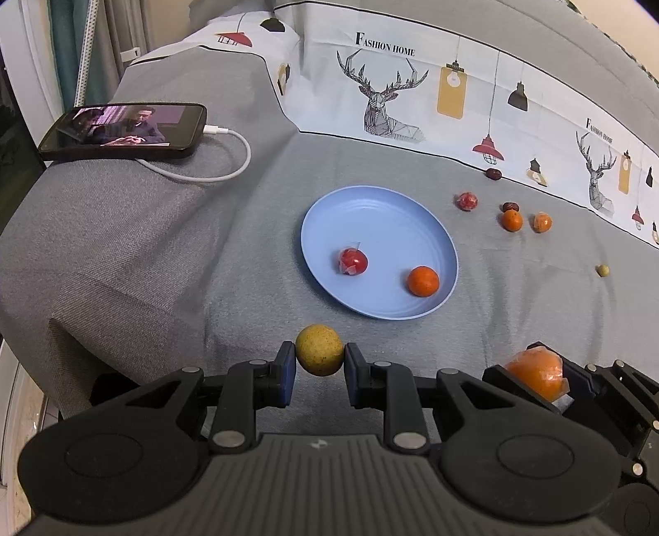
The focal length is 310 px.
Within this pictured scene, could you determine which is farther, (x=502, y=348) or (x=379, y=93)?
(x=379, y=93)

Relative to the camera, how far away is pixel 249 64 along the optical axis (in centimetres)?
35.1

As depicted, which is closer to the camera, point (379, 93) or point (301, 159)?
point (301, 159)

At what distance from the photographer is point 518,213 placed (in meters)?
0.445

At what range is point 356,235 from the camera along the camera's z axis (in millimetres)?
387

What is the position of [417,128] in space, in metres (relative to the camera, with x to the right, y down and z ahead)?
(0.177, -0.280, 0.556)

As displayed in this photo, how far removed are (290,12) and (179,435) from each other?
697 mm

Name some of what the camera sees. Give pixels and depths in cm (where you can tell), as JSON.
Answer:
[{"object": "cable", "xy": [248, 155]}, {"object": "phone", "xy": [123, 131], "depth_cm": 20.1}, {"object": "small orange", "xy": [423, 281], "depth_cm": 34.0}, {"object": "red fruit", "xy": [353, 260], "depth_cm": 34.0}, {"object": "yellow fruit", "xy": [319, 349], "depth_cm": 13.7}, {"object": "plate", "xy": [384, 214], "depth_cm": 41.1}]

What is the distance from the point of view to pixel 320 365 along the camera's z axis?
0.443 ft

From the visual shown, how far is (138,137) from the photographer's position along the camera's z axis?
0.666 ft

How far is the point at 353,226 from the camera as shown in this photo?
393 mm

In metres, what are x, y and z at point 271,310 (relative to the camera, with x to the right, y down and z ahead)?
(-0.058, 0.043, 0.307)

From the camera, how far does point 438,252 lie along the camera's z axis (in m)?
0.386

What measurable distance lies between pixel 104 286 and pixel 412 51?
0.653 meters

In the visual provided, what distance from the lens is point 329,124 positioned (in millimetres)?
531

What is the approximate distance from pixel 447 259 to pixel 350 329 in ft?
0.530

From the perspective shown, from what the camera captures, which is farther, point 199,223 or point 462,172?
point 462,172

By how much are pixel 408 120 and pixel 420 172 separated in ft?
0.475
